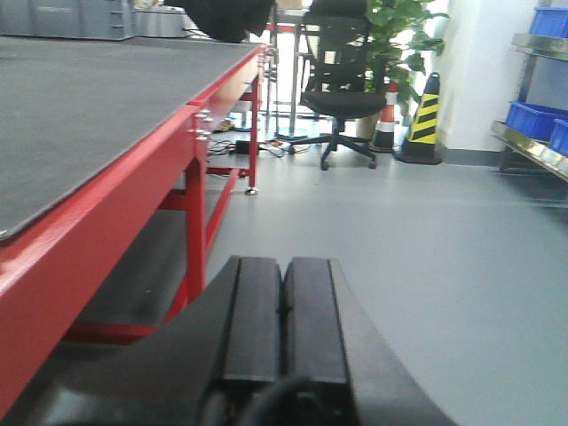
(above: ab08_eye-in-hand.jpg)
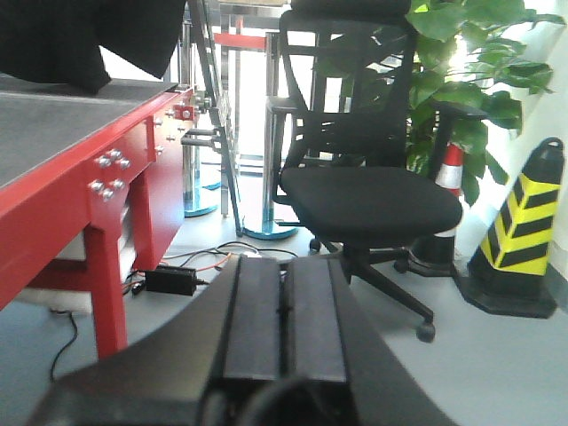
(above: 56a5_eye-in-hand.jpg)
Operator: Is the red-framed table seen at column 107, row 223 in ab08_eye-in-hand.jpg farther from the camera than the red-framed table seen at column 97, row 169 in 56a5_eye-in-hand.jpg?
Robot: No.
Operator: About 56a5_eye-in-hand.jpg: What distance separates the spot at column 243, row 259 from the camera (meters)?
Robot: 0.11 m.
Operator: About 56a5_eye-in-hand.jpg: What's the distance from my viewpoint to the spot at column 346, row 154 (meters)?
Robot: 1.62 m.
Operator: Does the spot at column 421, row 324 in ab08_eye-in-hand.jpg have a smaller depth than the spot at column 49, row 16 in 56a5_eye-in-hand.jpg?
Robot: No.
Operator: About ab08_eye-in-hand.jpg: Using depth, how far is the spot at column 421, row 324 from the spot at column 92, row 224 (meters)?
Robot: 1.36 m.
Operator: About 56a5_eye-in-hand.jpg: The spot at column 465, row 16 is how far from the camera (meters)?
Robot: 1.50 m.
